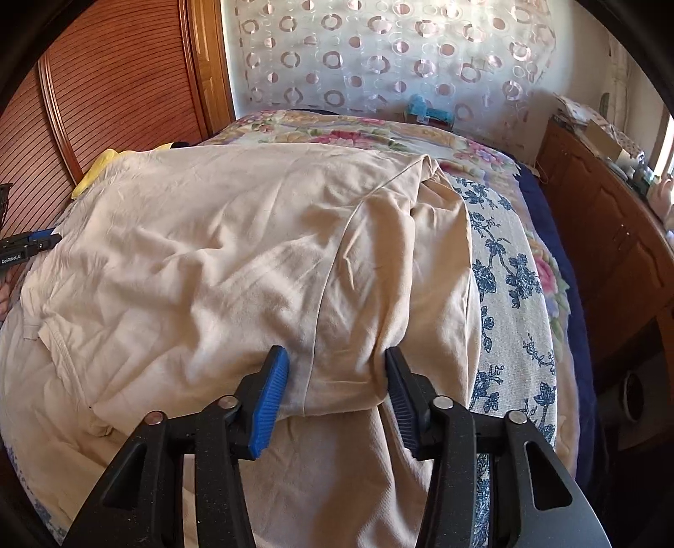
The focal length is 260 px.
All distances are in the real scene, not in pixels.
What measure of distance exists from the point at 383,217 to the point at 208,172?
8.12 inches

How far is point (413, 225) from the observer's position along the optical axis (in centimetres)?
15.8

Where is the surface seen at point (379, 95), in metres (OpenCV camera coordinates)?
(0.305, -1.337, 1.427)

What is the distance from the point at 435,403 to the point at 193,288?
0.450 ft

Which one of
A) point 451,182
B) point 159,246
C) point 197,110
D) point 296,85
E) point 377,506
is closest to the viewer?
point 377,506

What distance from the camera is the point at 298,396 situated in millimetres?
106

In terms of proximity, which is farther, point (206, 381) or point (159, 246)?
point (159, 246)

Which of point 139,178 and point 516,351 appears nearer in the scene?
point 516,351

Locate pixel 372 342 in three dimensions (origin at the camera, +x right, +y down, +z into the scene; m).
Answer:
(0.017, 0.025, 0.117)

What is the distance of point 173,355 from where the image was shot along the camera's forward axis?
0.383 ft

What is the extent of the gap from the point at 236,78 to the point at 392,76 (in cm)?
125.8

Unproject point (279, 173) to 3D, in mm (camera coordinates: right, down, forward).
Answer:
(-52, -105, 219)

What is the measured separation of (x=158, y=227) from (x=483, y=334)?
26.6 centimetres

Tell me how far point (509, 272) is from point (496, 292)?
27 mm

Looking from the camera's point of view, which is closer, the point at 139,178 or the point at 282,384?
the point at 282,384

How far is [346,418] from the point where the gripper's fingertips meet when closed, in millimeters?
32

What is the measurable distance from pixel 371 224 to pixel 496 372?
0.117 m

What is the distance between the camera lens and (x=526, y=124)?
3.770 ft

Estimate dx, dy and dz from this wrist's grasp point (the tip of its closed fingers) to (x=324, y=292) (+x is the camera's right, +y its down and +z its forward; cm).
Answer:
(-0.6, -3.4, 0.3)

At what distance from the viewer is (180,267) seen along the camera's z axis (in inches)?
5.70

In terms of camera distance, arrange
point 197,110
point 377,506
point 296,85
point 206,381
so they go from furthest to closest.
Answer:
point 296,85, point 197,110, point 206,381, point 377,506

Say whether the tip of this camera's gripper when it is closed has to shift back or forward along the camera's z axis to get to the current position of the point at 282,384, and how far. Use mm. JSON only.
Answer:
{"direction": "back", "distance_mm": 26}

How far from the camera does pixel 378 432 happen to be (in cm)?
10.0

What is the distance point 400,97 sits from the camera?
1.395m

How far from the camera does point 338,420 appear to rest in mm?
105

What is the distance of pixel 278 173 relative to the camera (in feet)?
0.720

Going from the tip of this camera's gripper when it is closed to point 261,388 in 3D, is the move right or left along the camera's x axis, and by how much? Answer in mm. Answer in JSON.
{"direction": "left", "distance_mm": 27}
